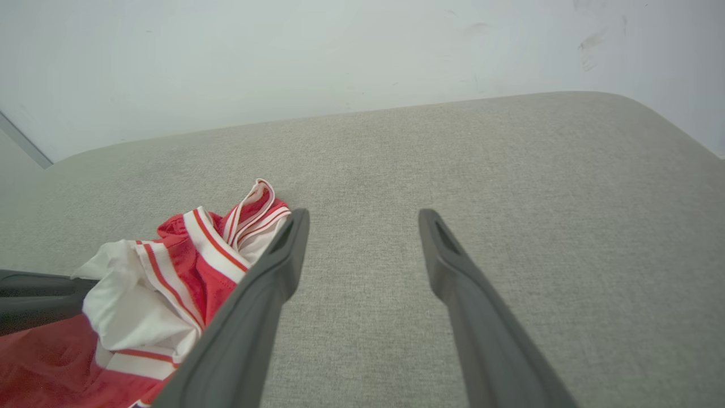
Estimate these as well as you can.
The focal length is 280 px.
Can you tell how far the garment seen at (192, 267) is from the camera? Close to 19.6 centimetres.
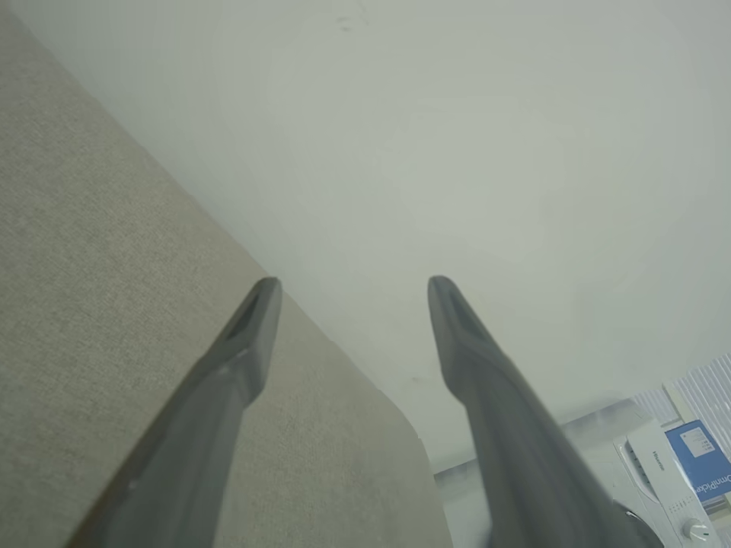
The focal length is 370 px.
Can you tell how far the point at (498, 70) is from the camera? Close to 53.3 centimetres.
